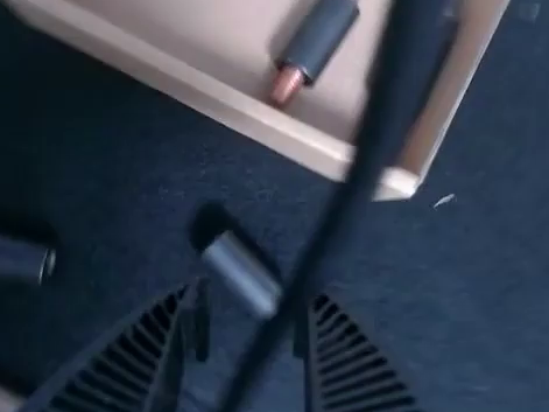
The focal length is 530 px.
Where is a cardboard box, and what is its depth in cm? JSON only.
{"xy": [192, 16], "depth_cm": 23.1}
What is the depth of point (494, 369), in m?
0.229
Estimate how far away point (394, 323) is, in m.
0.228
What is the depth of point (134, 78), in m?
0.227
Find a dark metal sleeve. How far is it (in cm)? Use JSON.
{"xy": [319, 34], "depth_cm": 21.4}
